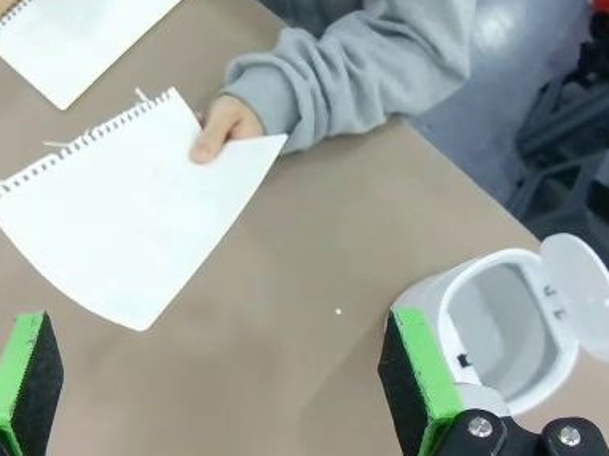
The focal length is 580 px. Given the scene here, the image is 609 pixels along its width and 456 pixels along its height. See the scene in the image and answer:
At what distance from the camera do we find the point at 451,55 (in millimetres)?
570

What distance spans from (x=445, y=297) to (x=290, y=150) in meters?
0.21

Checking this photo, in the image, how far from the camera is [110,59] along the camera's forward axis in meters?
0.58

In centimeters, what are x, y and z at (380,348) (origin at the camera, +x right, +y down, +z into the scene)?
(7.6, 12.1, 57.2)

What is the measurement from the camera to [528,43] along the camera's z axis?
182.2 cm

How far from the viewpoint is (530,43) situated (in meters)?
1.82

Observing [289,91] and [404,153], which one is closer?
[289,91]

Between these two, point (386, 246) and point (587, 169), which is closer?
point (386, 246)

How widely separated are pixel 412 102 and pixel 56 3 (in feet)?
1.35

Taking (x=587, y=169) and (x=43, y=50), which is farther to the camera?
(x=587, y=169)

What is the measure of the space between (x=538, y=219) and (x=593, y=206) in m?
0.15

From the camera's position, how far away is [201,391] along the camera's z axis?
1.742 ft

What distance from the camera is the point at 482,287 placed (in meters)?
0.57

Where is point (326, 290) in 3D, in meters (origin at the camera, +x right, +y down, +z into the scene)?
(0.022, 0.063, 0.575)

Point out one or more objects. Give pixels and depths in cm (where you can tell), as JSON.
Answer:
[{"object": "white bin", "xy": [510, 335], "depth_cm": 56.2}, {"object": "paper sheet", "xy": [136, 209]}, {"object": "open notebook", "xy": [88, 15], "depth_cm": 58.6}]

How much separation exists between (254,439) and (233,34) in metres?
0.43

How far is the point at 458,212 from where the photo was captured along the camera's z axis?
622 mm

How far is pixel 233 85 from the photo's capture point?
0.51m
